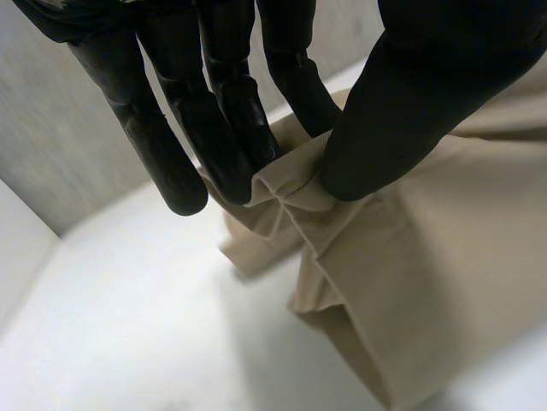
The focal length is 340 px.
The z-distance from the camera to the point at [75, 278] is eighteen inches.
The depth of the white counter near [129, 343] is eleven inches.
The range from the camera to the point at [117, 206] is twenty-seven inches.
The camera's distance to the point at [67, 221] comes out to twenty-eight inches.
Measured in 3D, the distance from the white counter near [129, 343] to the point at [26, 197] is twenty-two inches.
